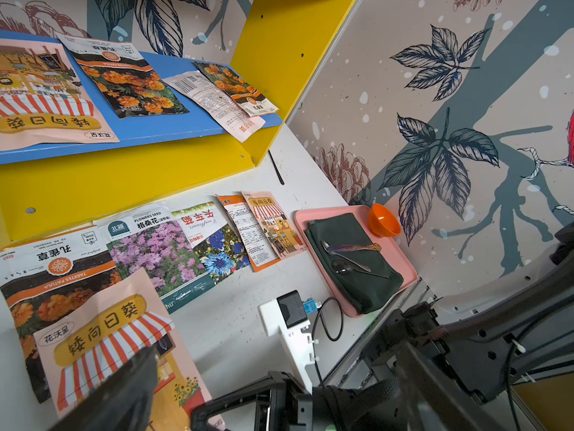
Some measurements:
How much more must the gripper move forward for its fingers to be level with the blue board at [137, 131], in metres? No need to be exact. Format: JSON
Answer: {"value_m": 0.28}
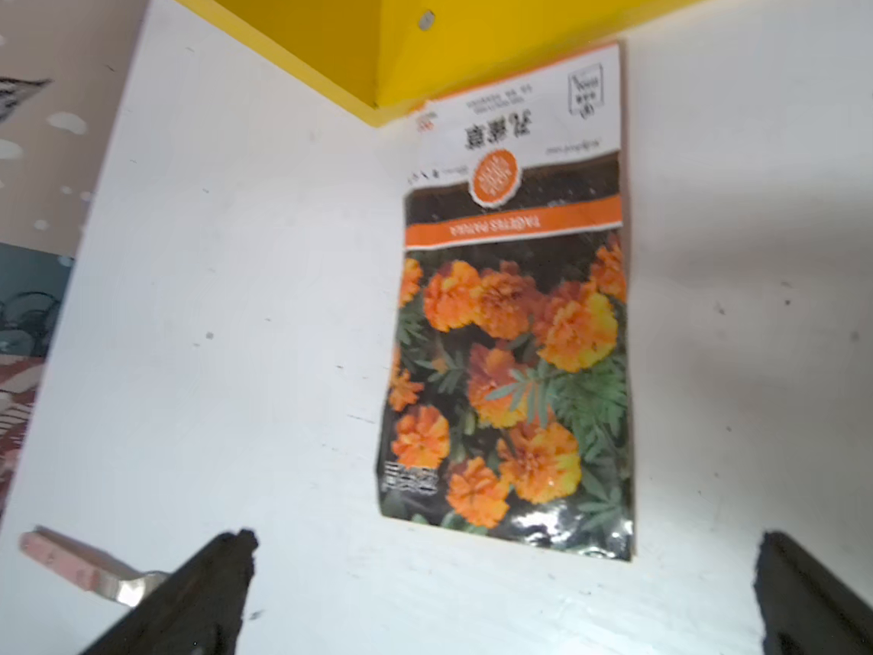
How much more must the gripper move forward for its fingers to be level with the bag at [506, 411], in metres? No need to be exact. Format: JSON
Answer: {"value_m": 0.09}
